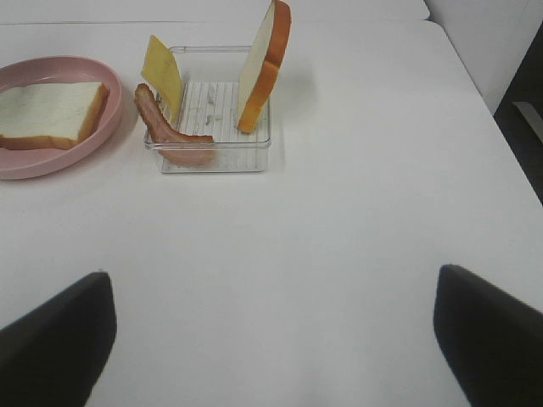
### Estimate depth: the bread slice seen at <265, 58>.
43.8cm or so.

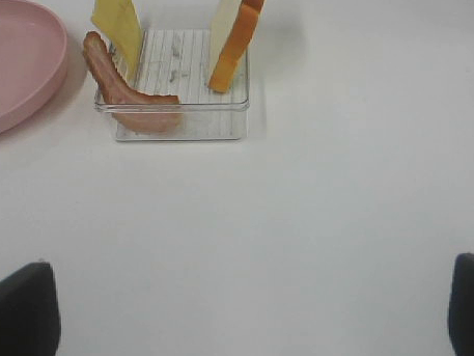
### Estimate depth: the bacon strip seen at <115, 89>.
45.4cm or so.

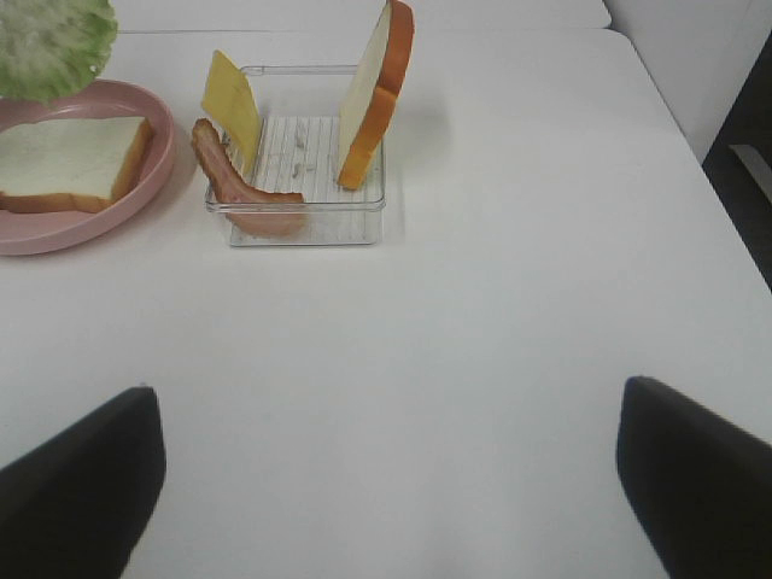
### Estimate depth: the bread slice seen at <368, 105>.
45.0cm or so.

